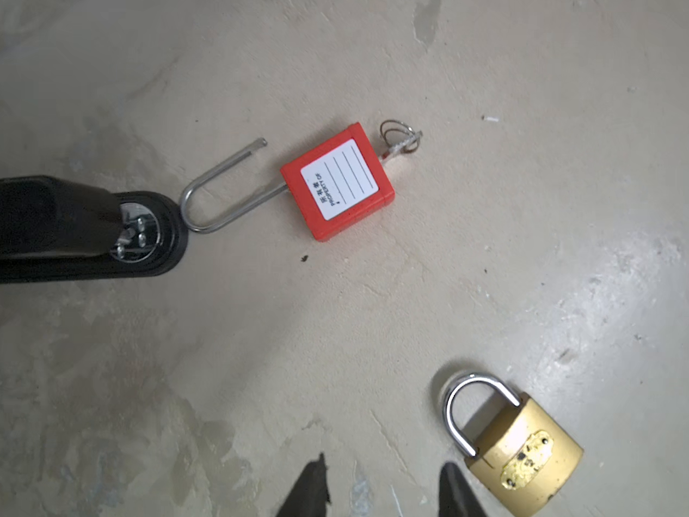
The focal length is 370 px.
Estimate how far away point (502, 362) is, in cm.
20.0
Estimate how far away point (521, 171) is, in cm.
20.1
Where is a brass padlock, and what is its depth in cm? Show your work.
Pixel: (526, 455)
Endpoints: (448, 382), (557, 491)
Size in the image = √((557 - 448)² + (491 - 382)²) = 154 px
Actual size ≈ 7.4 cm
Depth = focal length · actual size / size in the image = 370 · 7.4 / 154 = 17.8 cm
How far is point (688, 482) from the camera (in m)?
0.202
